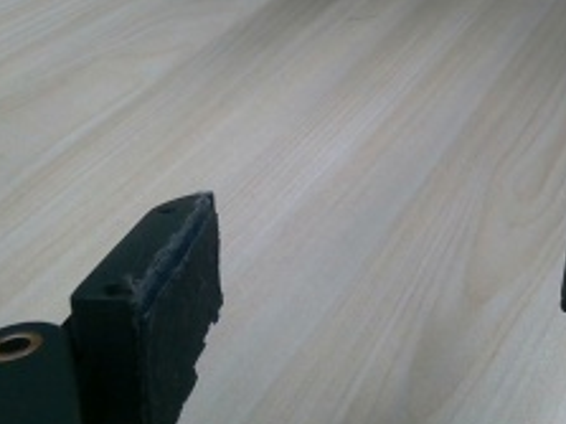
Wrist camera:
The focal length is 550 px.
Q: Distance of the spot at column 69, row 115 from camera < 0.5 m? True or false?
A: true
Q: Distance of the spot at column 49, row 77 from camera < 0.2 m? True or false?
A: false
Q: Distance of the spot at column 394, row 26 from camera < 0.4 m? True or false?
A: true
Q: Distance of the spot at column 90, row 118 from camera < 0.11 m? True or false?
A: false
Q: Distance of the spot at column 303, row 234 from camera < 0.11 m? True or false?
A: false
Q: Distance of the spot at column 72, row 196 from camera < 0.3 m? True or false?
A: true
